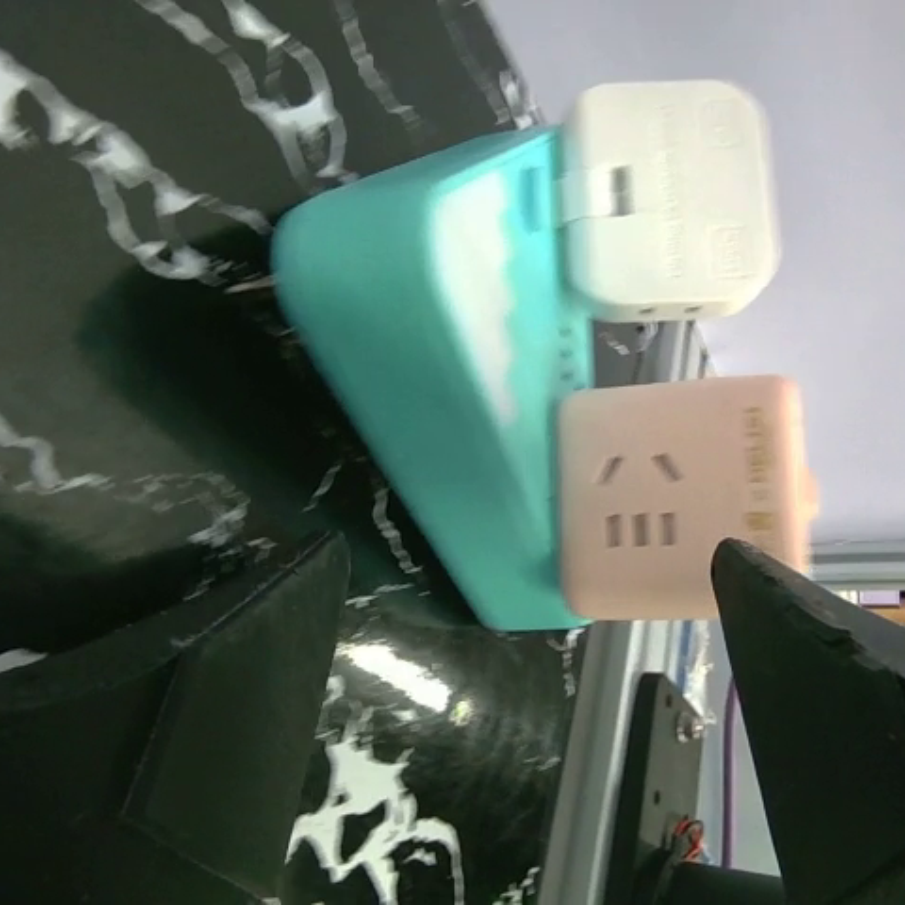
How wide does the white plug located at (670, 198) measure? 5.8 centimeters.
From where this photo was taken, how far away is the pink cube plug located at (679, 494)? 17.0 centimeters.
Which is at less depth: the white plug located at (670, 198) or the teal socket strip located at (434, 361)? The teal socket strip.
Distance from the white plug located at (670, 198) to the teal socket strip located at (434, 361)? 9.9 centimeters.
